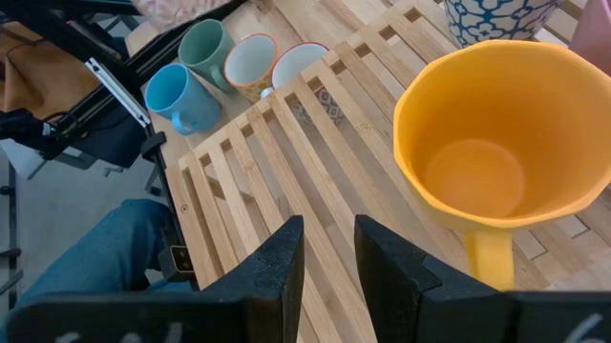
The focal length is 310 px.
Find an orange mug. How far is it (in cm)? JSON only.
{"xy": [487, 151], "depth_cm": 20.9}
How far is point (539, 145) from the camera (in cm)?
17.2
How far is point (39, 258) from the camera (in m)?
1.875
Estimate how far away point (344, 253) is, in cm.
23.9
